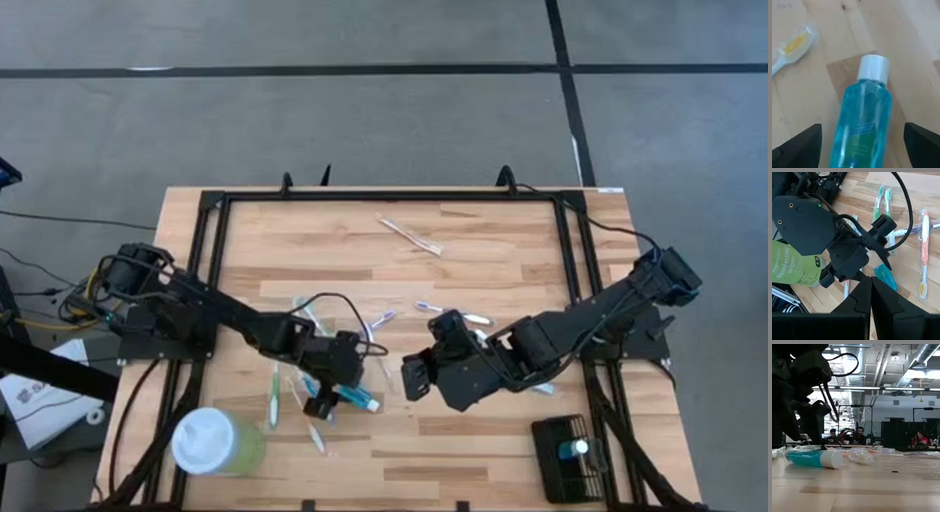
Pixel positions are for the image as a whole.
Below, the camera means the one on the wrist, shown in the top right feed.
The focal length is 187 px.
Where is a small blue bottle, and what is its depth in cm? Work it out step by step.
Location: (861, 135)
Opposite edges: (839, 115), (889, 123)
Size in the image = sqrt((889 - 839)^2 + (123 - 115)^2) = 51 px
True size: about 3.5 cm
Distance from the camera = focal length * true size / size in the image = 187 * 3.5 / 51 = 12.8 cm
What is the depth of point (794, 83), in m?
0.149
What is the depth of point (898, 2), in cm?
17.8
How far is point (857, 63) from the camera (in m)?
0.158
